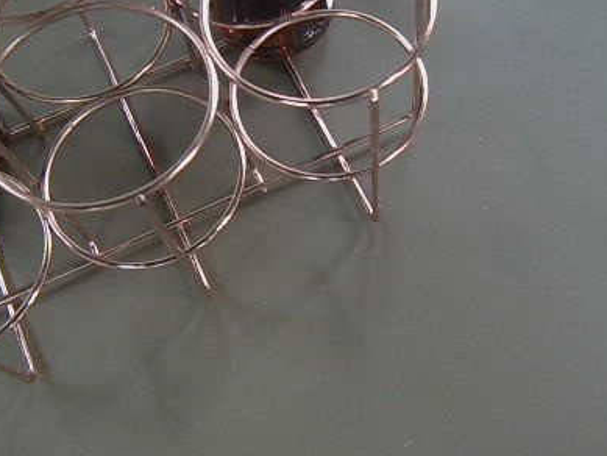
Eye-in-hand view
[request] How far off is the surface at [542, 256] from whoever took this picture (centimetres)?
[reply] 34.6 centimetres.
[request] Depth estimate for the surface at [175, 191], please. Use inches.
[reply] 14.9 inches.
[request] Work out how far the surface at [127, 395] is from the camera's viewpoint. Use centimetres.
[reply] 34.0 centimetres.
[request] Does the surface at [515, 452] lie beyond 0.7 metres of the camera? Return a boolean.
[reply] False
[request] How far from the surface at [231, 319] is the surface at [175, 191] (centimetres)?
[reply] 7.6 centimetres.
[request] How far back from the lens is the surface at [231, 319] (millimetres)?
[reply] 349 millimetres.
